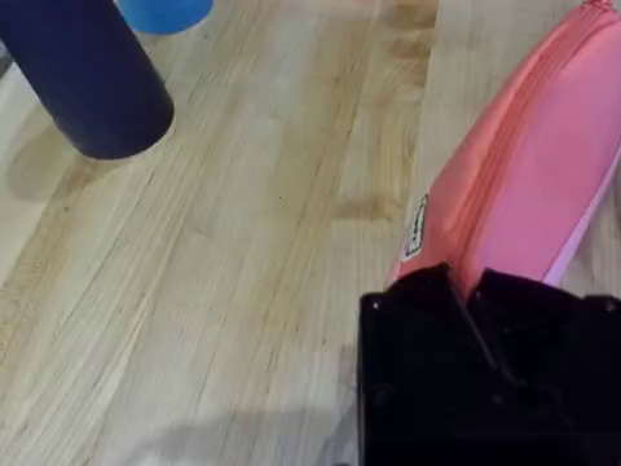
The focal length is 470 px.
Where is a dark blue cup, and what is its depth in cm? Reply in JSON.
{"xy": [82, 70], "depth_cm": 26.8}
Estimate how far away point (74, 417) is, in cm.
24.6
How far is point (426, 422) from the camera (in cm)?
10.7
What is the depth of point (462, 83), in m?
0.351
